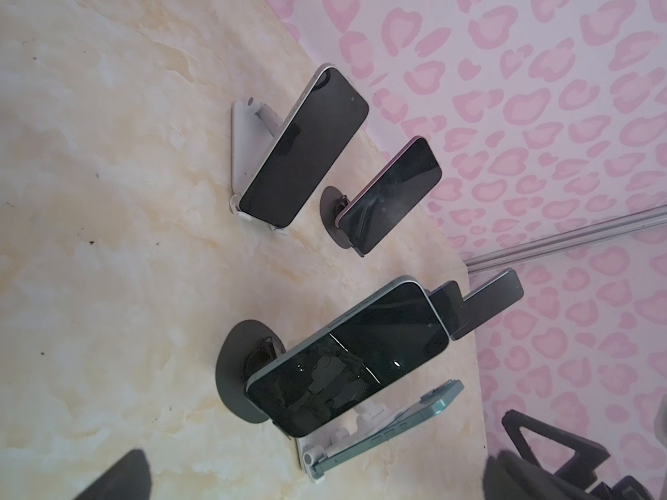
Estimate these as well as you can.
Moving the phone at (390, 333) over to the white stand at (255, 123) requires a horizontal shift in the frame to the left.
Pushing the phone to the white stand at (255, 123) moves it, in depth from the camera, farther
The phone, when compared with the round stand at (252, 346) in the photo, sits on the right.
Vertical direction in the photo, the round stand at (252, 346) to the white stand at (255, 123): up.
